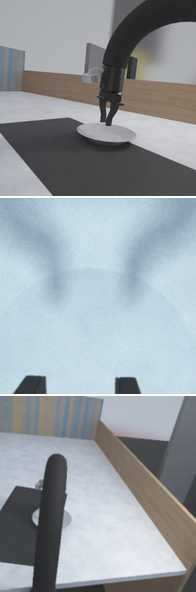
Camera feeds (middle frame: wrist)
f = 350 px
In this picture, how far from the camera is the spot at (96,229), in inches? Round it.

The depth is 6 in.

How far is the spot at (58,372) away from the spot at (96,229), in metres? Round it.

Roughly 0.07 m.

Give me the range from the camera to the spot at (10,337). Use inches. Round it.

The spot at (10,337) sits about 7 in away.

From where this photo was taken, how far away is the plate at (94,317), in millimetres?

About 168 mm.

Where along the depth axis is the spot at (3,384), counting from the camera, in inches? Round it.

Somewhere near 7 in.

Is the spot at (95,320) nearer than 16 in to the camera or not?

Yes.

